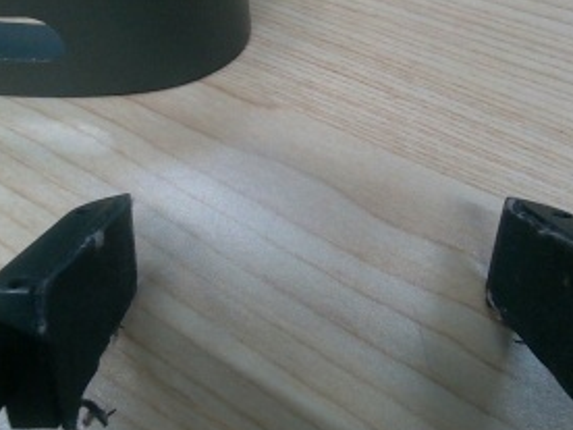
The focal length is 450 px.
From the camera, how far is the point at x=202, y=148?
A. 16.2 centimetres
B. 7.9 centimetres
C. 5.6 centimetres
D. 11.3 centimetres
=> A
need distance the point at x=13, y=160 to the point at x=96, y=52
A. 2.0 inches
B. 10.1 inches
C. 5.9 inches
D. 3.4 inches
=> A
